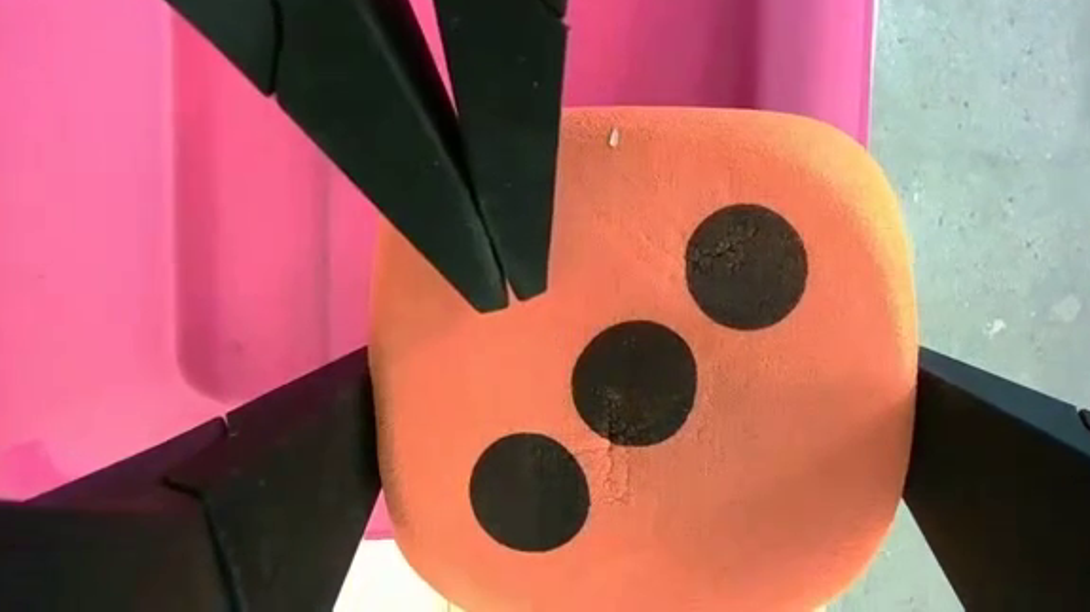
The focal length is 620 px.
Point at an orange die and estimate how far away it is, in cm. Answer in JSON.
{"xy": [637, 366], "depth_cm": 8.4}
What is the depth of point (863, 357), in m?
0.083
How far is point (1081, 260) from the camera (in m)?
1.160
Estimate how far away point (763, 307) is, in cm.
8.3
